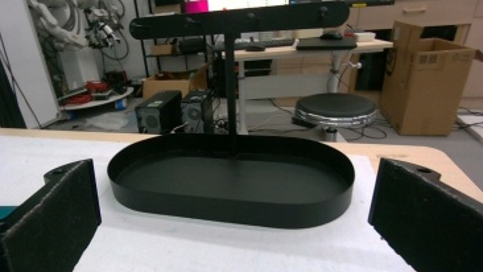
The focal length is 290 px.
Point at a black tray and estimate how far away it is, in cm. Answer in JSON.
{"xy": [277, 185], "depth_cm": 34.6}
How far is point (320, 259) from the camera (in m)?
0.244
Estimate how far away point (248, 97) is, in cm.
211.1
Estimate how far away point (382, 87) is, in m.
2.328
